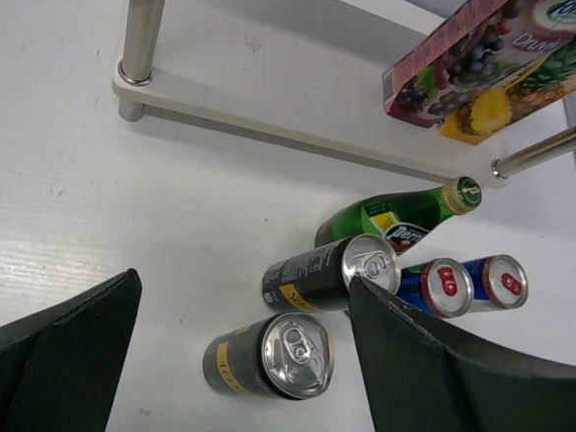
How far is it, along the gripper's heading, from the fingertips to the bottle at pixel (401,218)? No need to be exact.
15 cm

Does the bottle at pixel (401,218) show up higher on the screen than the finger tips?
yes

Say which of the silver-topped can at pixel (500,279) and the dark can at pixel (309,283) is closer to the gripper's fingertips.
the dark can

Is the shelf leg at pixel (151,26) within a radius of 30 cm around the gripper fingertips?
yes

